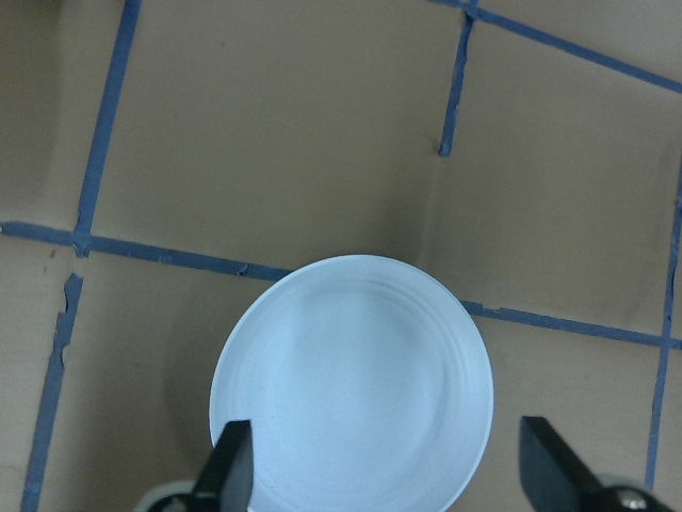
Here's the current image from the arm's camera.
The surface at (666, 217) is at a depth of 457 millimetres.
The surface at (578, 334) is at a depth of 427 millimetres.
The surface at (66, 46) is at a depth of 325 millimetres.
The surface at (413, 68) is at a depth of 392 millimetres.
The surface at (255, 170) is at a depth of 357 millimetres.
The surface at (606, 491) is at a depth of 110 millimetres.
